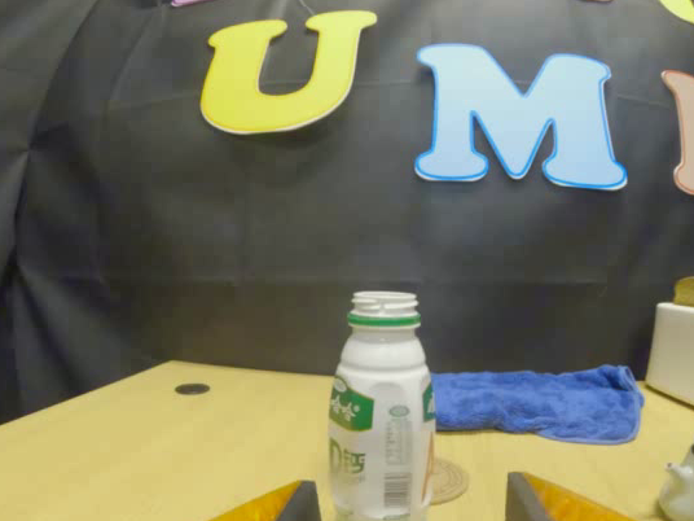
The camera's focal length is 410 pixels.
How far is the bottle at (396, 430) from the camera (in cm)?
23.0
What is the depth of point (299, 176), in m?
0.66
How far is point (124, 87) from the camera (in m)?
0.64
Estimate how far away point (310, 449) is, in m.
0.43
